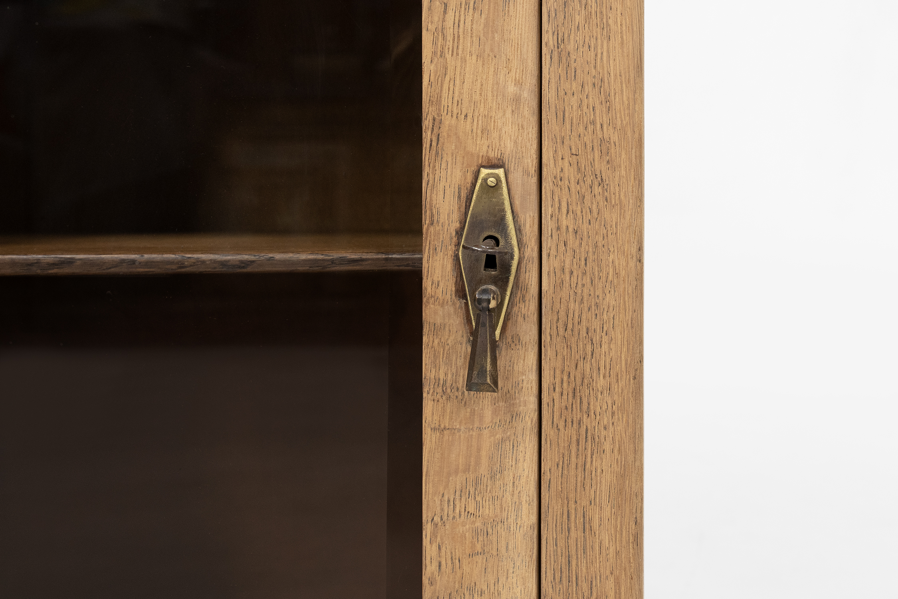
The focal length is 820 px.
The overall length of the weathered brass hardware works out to ten centimetres.
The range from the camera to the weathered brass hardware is thirty-nine centimetres.
